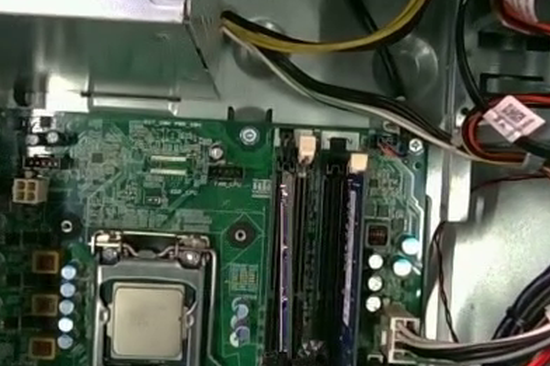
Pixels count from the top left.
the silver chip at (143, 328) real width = 3cm
